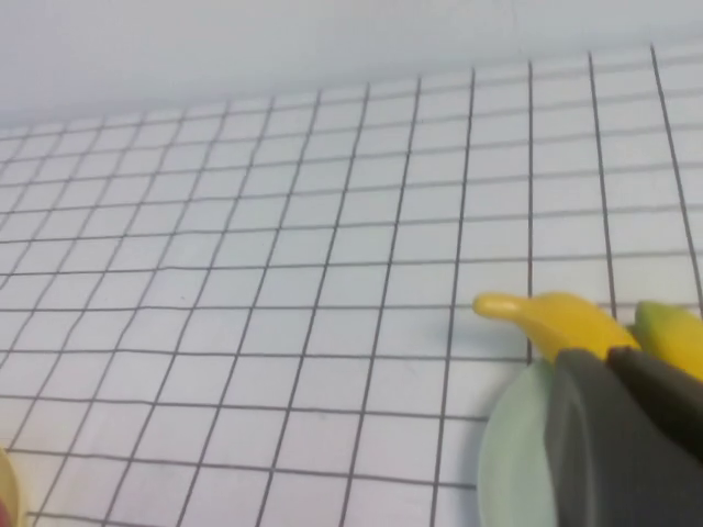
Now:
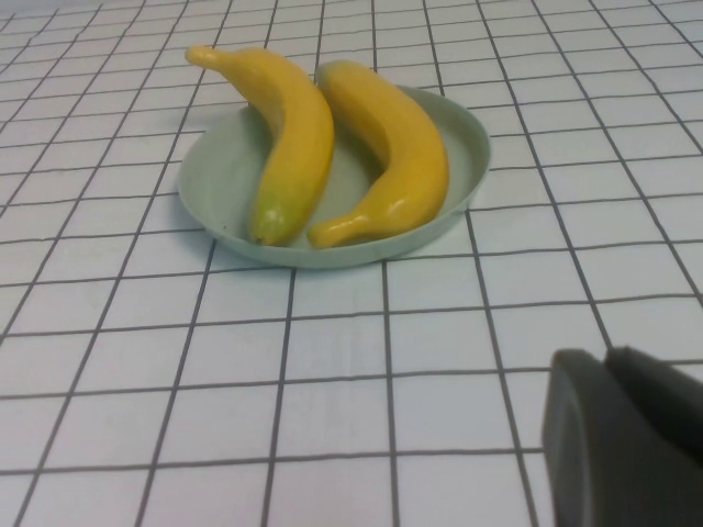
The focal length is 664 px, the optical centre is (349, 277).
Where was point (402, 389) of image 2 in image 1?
out of view
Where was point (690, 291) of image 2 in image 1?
out of view
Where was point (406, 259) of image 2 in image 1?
out of view
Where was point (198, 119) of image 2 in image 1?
[466, 334]
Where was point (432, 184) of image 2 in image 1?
out of view
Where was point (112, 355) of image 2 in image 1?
out of view
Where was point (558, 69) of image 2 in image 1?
out of view
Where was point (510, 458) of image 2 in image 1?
out of view
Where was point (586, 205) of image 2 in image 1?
out of view
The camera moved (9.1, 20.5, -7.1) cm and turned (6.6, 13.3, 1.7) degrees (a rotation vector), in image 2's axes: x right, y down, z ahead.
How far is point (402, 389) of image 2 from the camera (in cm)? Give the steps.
In image 1: out of view, so can't triangulate
Depth ≈ 28.7 cm
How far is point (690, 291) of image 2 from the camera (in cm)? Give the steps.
In image 1: out of view, so can't triangulate
Depth ≈ 31.9 cm
